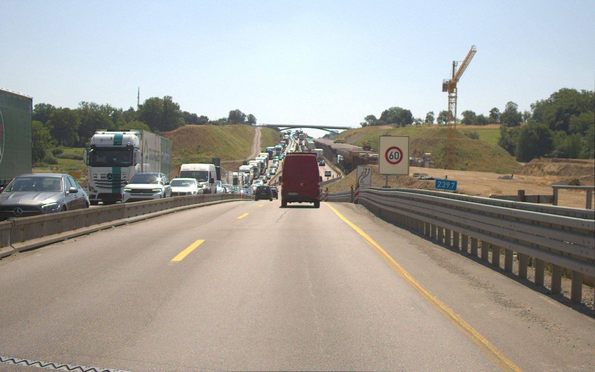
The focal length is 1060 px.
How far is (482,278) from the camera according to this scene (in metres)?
15.9

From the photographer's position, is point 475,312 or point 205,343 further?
point 475,312

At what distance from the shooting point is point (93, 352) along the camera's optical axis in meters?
8.90

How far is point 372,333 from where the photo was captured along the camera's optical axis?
10294 mm

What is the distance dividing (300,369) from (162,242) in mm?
13937

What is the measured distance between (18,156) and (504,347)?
24393mm

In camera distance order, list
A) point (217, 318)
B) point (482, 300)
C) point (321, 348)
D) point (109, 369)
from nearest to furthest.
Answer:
point (109, 369) < point (321, 348) < point (217, 318) < point (482, 300)

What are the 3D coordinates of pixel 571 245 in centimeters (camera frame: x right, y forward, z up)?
(345, 1327, -78)

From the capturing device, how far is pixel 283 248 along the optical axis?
20675 millimetres

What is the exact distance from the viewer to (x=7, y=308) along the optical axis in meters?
11.6

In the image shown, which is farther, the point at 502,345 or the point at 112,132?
the point at 112,132

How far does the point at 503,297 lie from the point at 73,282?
5705 mm

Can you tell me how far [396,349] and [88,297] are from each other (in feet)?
15.7

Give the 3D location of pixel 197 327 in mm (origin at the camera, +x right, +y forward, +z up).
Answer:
(-969, 10451, -1421)

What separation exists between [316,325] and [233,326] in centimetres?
85

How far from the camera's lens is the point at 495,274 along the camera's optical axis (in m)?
16.5

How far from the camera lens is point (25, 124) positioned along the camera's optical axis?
3250 cm

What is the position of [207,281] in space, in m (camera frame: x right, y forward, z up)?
(-1.23, 14.83, -1.38)

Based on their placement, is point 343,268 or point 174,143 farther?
point 174,143

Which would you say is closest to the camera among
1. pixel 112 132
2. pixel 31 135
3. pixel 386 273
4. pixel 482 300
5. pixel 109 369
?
pixel 109 369

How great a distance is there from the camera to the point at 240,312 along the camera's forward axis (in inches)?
458

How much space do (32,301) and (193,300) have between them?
185 cm

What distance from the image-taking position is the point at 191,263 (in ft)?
56.9
